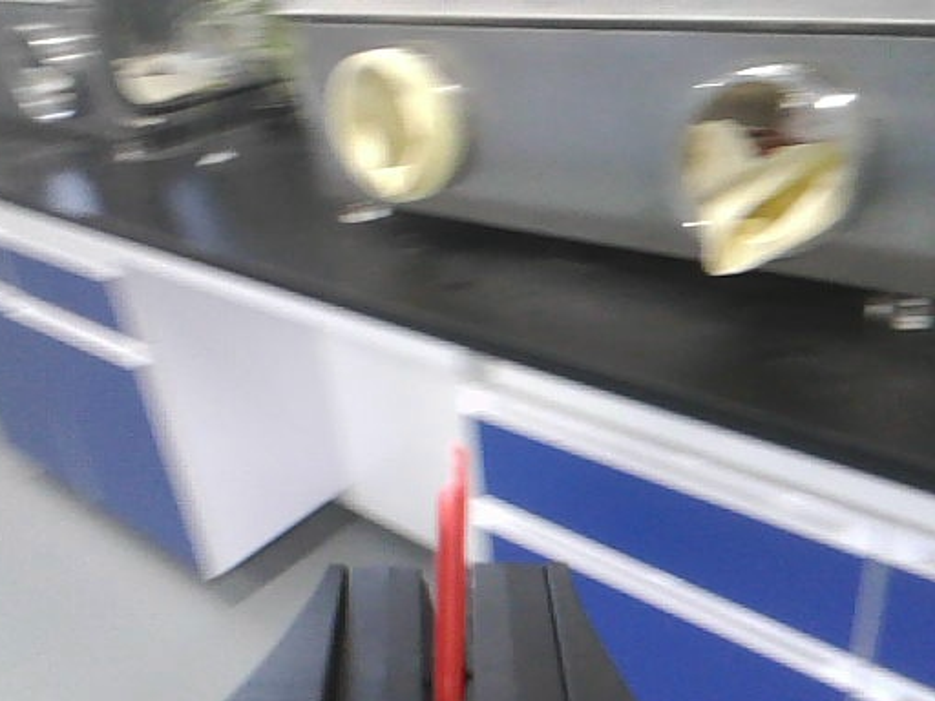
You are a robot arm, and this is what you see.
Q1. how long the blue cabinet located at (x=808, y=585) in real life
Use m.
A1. about 0.363 m

